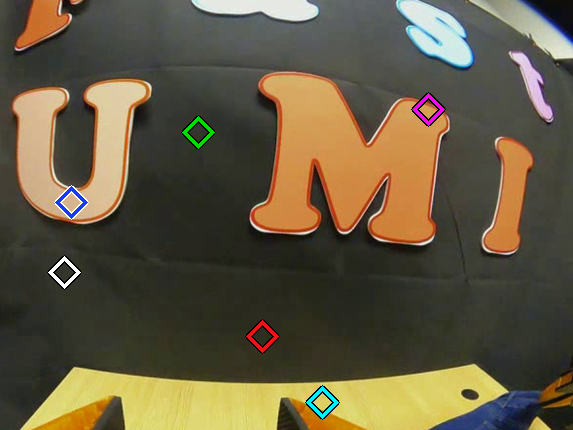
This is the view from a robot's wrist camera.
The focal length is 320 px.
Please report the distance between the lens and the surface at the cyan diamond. approx. 56.9 cm
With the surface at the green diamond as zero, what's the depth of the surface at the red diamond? approx. 10.5 cm
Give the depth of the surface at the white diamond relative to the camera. approx. 44.8 cm
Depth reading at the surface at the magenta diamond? approx. 53.0 cm
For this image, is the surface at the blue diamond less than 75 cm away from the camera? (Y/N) Y
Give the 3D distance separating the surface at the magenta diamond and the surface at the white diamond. approx. 76.9 cm
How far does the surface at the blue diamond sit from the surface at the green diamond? approx. 24.8 cm
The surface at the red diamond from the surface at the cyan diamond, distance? approx. 23.9 cm
